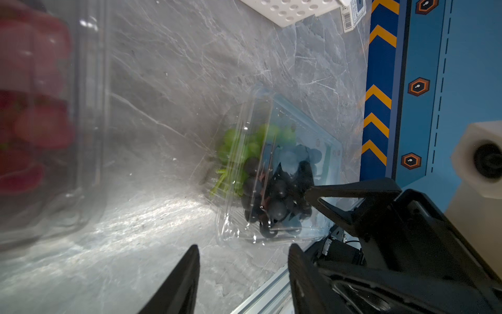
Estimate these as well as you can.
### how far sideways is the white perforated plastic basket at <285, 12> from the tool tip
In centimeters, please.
Right 4.7 centimeters

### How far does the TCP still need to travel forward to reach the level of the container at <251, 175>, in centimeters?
7.9 centimeters

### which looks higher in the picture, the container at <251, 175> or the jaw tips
The container at <251, 175>

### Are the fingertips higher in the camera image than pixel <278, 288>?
Yes

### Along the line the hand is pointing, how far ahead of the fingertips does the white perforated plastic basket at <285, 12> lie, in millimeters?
192 millimeters

